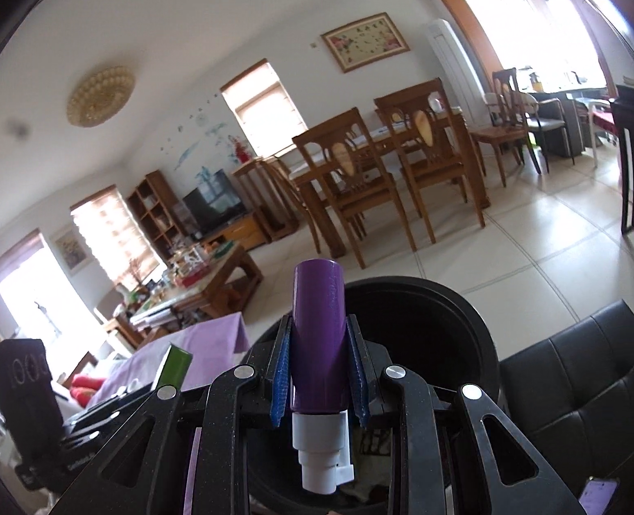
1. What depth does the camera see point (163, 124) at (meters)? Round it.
3.29 meters.
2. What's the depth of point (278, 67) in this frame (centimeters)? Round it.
277 centimeters.
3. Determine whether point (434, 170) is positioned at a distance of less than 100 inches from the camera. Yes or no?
Yes.
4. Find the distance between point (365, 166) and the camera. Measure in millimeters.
1579 millimeters.
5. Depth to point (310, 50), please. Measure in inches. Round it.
102 inches.
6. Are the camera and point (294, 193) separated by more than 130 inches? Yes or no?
No.
